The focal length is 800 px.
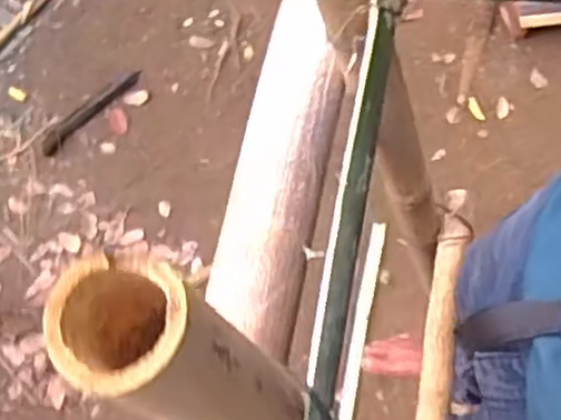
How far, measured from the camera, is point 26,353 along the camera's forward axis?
2.74 m

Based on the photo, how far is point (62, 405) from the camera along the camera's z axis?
2.71m

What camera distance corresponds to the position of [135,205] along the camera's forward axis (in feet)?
9.48

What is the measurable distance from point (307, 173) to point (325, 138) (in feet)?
0.11

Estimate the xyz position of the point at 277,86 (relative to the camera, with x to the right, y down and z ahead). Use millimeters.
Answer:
(-3, -100, 644)

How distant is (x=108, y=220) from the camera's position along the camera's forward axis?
2.89 metres

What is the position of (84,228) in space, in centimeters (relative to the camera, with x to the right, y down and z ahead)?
(-71.3, 6.5, 287.8)

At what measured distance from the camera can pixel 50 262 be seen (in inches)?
111.71

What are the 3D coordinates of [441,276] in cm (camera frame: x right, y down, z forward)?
(17.8, 7.3, 90.6)

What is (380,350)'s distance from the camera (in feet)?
4.29

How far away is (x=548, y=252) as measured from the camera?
496 millimetres

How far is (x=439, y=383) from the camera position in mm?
869

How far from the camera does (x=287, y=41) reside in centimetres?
64.9

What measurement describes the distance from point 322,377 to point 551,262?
6.11 inches
